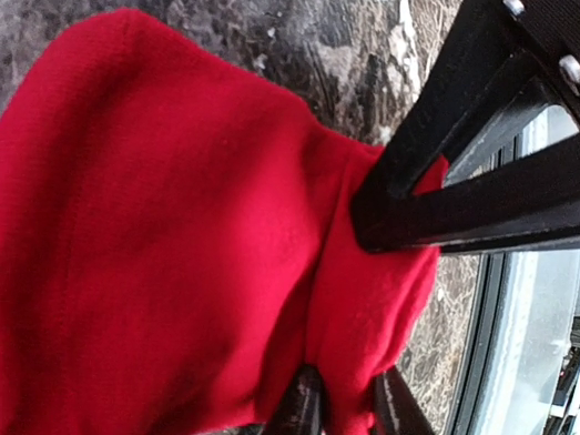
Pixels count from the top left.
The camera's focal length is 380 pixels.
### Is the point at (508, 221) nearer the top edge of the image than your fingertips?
yes

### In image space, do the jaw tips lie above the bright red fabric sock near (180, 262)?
no

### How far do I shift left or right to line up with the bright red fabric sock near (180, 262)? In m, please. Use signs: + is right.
-0.033

